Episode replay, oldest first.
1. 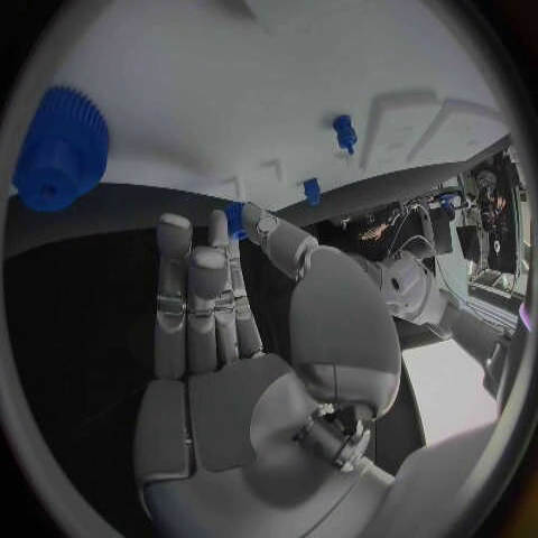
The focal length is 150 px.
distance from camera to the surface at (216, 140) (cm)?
I'd say 8.3 centimetres.
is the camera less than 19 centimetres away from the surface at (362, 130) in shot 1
Yes.
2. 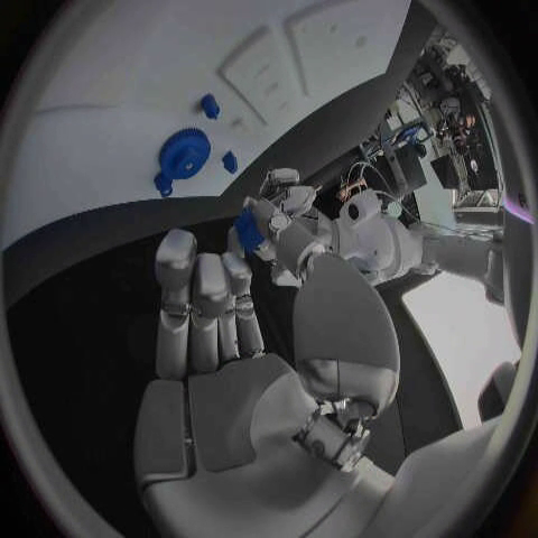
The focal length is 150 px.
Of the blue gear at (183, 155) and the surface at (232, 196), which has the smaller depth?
The blue gear at (183, 155), I think.
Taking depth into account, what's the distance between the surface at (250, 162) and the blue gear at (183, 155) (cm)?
About 15.9 centimetres apart.
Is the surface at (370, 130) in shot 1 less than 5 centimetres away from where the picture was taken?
No.
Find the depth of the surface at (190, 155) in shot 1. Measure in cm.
Roughly 8.7 centimetres.
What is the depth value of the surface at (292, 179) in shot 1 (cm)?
17.2 centimetres, roughly.
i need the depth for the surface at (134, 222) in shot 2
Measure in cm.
Somewhere near 19.8 centimetres.
